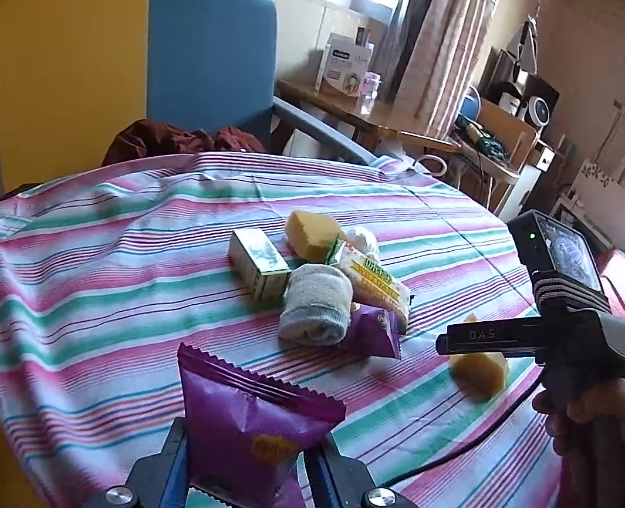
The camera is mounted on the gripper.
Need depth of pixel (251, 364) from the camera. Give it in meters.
The depth is 0.256m.

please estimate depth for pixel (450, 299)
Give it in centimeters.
I'd estimate 42.4cm.

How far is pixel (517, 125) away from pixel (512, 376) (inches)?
Estimated: 80.6in.

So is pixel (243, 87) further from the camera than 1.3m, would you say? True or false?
False

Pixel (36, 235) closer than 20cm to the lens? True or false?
False

